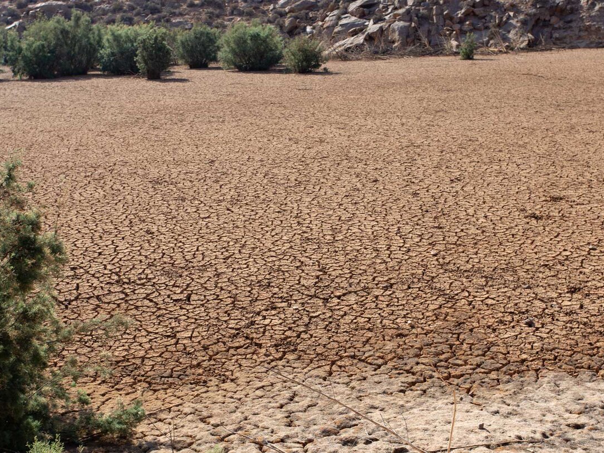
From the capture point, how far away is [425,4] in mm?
25676

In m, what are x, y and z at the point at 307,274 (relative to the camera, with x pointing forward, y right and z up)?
(5.32, 0.04, -0.36)

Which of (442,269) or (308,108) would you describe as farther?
(308,108)

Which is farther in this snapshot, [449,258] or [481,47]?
[481,47]

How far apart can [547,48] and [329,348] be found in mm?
21253

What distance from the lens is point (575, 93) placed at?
43.0 feet

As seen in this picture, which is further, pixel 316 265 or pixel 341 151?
pixel 341 151

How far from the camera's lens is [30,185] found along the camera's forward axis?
12.4 feet

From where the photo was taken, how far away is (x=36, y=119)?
11942 mm

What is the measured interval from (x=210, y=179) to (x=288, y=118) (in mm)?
3835

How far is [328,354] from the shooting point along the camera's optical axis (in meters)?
4.23

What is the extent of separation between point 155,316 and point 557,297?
275 cm

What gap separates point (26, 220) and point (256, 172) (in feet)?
16.1

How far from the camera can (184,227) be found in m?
6.35

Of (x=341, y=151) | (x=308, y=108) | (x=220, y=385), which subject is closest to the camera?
(x=220, y=385)

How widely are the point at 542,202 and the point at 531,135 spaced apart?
10.3 ft

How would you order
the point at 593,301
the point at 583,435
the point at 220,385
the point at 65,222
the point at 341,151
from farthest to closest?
the point at 341,151
the point at 65,222
the point at 593,301
the point at 220,385
the point at 583,435

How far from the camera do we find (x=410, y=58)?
21.7m

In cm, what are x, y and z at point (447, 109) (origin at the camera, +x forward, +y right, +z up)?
(1182, 241, 194)

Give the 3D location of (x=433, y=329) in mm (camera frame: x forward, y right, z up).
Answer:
(4517, 838, -653)

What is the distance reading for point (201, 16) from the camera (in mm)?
35358

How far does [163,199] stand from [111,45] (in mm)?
14028

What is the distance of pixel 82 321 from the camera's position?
15.1ft
